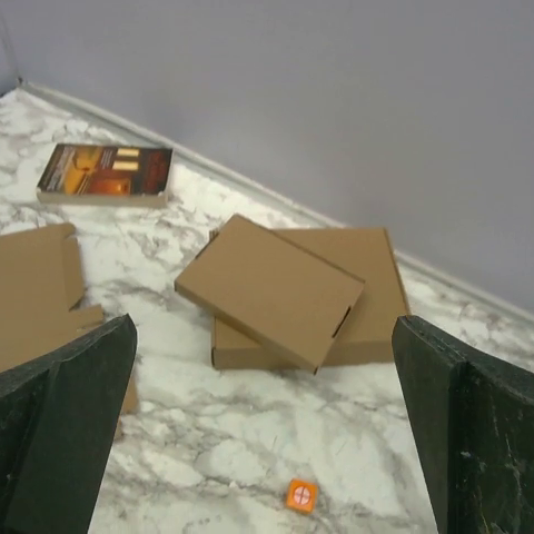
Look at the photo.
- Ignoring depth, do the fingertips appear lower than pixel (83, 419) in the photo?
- No.
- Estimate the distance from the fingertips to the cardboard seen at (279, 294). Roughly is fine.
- 39 centimetres.
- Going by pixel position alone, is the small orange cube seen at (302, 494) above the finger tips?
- No.
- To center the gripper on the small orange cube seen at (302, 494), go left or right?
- Right.
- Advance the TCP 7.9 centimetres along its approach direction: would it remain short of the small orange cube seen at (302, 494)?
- No.
